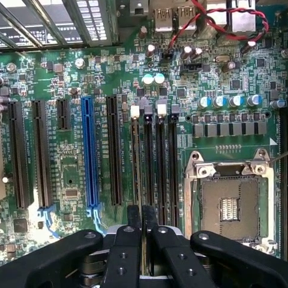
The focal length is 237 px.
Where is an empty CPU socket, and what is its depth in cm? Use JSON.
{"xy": [228, 207], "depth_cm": 20.2}
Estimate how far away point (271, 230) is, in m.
0.203
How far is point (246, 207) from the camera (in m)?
0.202
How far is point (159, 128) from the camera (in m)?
0.197
